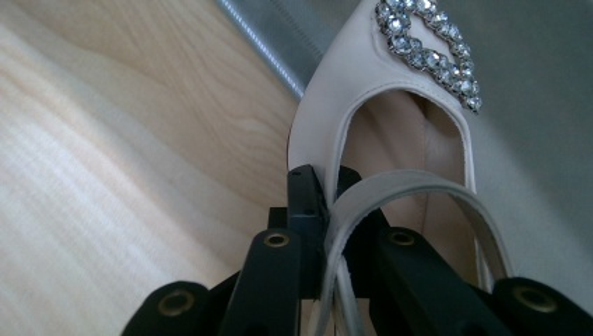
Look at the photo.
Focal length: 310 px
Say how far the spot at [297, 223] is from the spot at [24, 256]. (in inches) About 5.5 in apart.
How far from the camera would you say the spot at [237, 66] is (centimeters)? About 16.2 cm.
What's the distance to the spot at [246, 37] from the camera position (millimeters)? Somewhere near 163 mm.
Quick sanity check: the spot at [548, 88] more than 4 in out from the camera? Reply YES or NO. YES.
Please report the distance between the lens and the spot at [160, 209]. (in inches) Estimated at 5.9 in.
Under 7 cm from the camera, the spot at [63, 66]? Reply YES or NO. NO.
